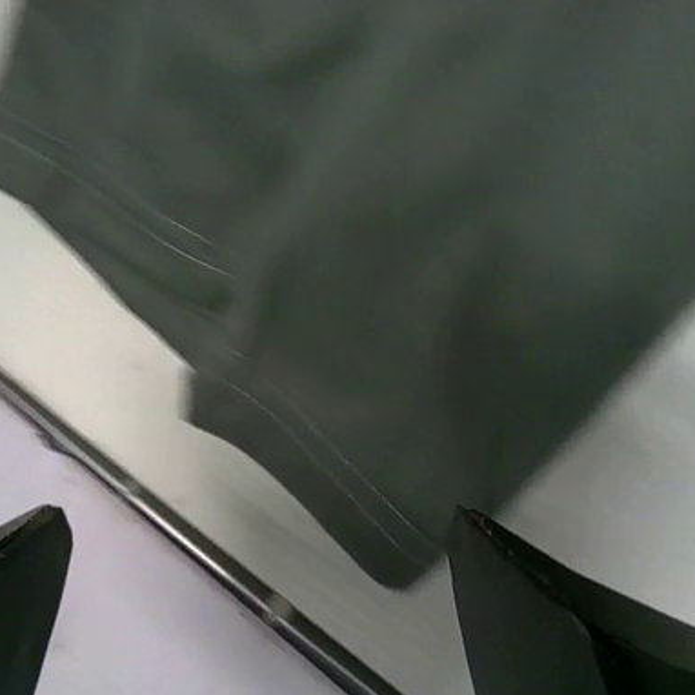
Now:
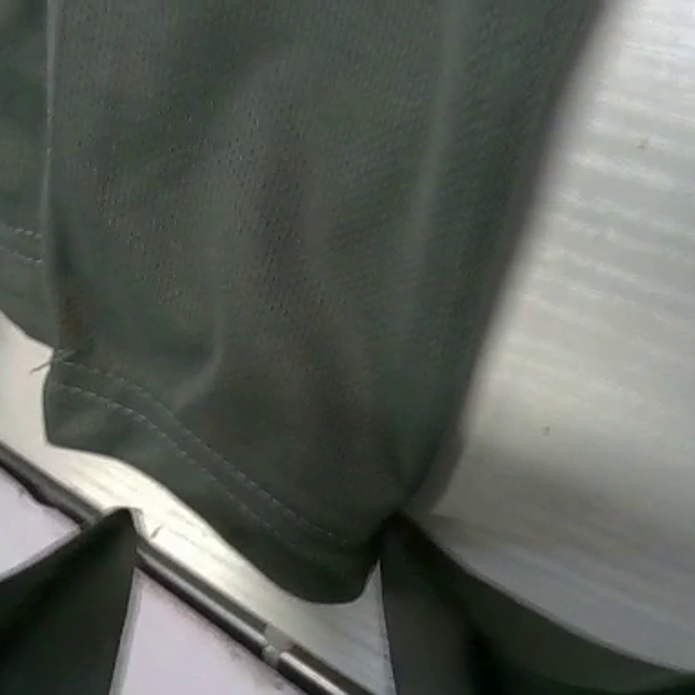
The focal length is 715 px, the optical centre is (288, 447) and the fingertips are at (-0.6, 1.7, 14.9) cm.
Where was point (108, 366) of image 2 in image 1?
[265, 371]
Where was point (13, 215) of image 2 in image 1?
[179, 211]
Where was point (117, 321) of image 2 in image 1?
[291, 342]
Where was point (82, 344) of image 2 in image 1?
[253, 351]
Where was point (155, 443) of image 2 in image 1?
[286, 443]
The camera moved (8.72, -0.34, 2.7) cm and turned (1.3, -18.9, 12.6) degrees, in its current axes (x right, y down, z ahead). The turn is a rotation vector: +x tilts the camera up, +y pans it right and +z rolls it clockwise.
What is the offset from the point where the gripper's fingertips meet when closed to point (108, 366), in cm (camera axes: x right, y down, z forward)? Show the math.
Same point in image 1: (265, 371)
Lens distortion: small
Corrected for the turn = (265, 371) rotated by (-1.3, 18.9, -12.6) degrees = (490, 365)
Disparity in x = 490 − 108 = 382 px
Pixels from centre = 490 − 288 = 202 px
Depth = (focal length × move right − pixels from centre × move ahead) ÷ disparity = (715 × 8.72 − 202 × 2.7) ÷ 382 = (6234.8 − 545.4) ÷ 382 = 5689.4 ÷ 382 = 14.9 cm
Right of the camera = (x − centre x) × depth ÷ focal length = (108 − 288) × 14.9 ÷ 715 = -3.8 cm
Down from the camera = (y − centre y) × depth ÷ focal length = (366 − 447) × 14.9 ÷ 715 = -1.7 cm
From the fingertips = (right, down, depth) − fingertips = (-3.8, -1.7, 14.9) − (-0.6, 1.7, 14.9) = (-3.2, -3.4, 0.0) cm
Would closing now pinch that exact spot? no
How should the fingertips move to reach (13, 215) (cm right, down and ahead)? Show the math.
Same point in image 1: (179, 211)
Lens distortion: small
Corrected for the turn = (179, 211) rotated by (-1.3, 18.9, -12.6) degrees = (368, 234)
Disparity in x = 368 − 13 = 355 px
Pixels from centre = 368 − 288 = 80 px
Depth = (focal length × move right − pixels from centre × move ahead) ÷ disparity = (715 × 8.72 − 80 × 2.7) ÷ 355 = (6234.8 − 216) ÷ 355 = 6018.8 ÷ 355 = 17.0 cm
Right of the camera = (x − centre x) × depth ÷ focal length = (13 − 288) × 17.0 ÷ 715 = -6.5 cm
Down from the camera = (y − centre y) × depth ÷ focal length = (215 − 447) × 17.0 ÷ 715 = -5.5 cm
From the fingertips = (right, down, depth) − fingertips = (-6.5, -5.5, 17.0) − (-0.6, 1.7, 14.9) = (-5.9, -7.2, 2.1) cm
Would closing now pinch that exact spot? no
